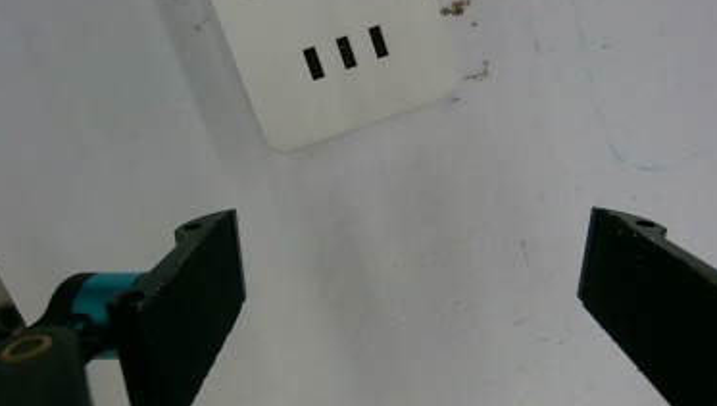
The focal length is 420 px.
### The spot at <548, 333> from the spot at <437, 278>, distance? (in inches) Use a full sentence.
The spot at <548, 333> and the spot at <437, 278> are 2.9 inches apart.

### Say the depth of the spot at <139, 264>. (in inches) Use a full sentence.
Relative to the camera, the spot at <139, 264> sits at a depth of 7.6 inches.

### the depth at the spot at <108, 397>? (in inches) Use a full sentence.
The photo places the spot at <108, 397> at a depth of 7.8 inches.

### Please report the distance between the lens and the spot at <337, 316>. (in inches) Use a full sentence.
The range from the camera to the spot at <337, 316> is 8.2 inches.

